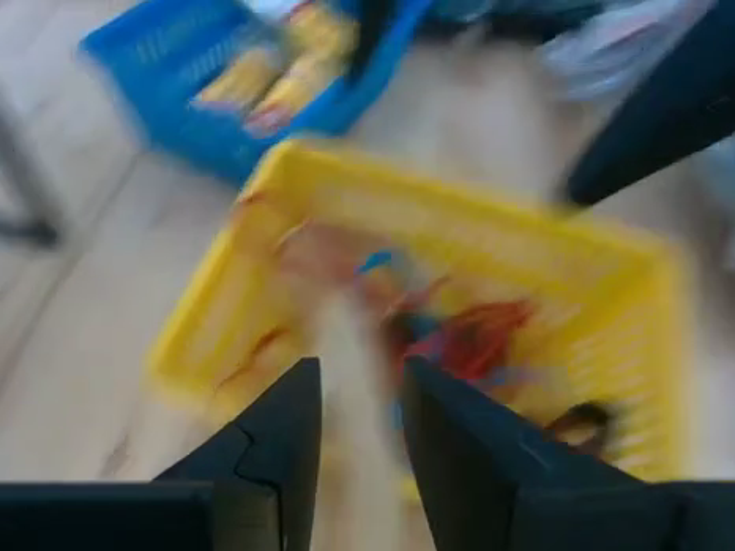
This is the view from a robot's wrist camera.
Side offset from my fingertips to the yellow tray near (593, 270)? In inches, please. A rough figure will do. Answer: right by 4
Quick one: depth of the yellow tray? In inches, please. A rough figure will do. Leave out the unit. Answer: 7
